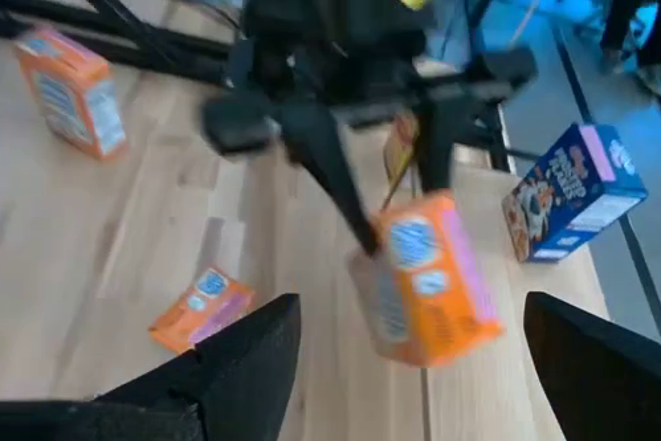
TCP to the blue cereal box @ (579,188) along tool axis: 0.24 m
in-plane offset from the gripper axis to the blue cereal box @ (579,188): right 0.15 m, then down 0.03 m
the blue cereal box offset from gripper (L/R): right 0.15 m
